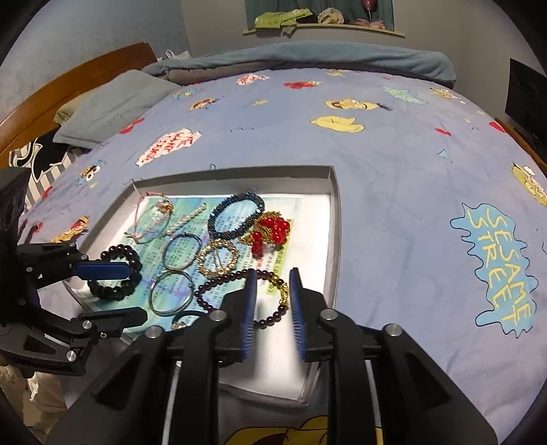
### Point [171, 156] and the blue cartoon-print bedspread at pixel [392, 171]: which one is nearer to the camera? Tell me briefly.
Going with the blue cartoon-print bedspread at pixel [392, 171].

### Quick one: depth of point [204, 302]? Round it. Answer in a sentence.
That's 15 cm.

### Which is nearest the camera out of point [363, 200] and point [411, 116]? Tell me briefly.
Looks like point [363, 200].

### which one is more distant point [416, 113] or point [265, 244]
Answer in a sentence.
That would be point [416, 113].

